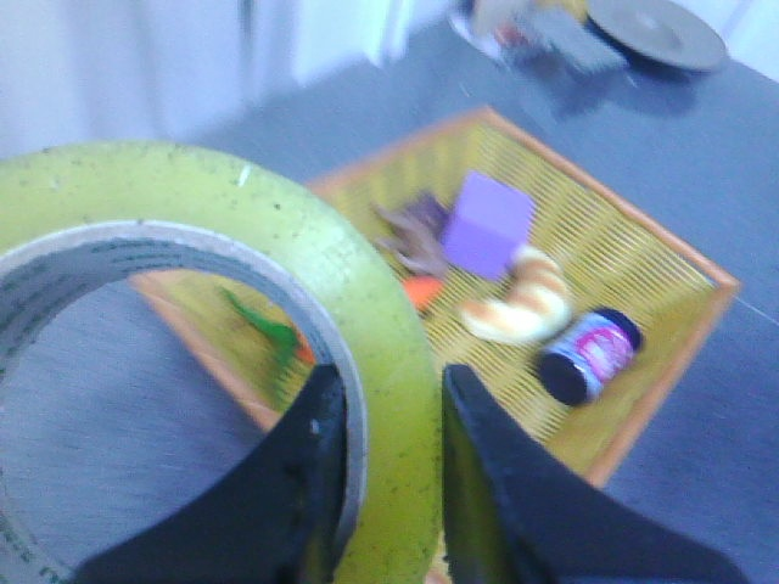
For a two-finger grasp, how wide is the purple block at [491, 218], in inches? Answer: Approximately 2.6 inches
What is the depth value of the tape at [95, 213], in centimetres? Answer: Approximately 9.7 centimetres
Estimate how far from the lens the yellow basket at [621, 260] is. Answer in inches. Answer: Approximately 21.2 inches
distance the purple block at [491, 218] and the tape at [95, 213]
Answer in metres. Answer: Approximately 0.429 metres
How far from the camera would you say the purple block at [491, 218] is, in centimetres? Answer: Approximately 50.4 centimetres
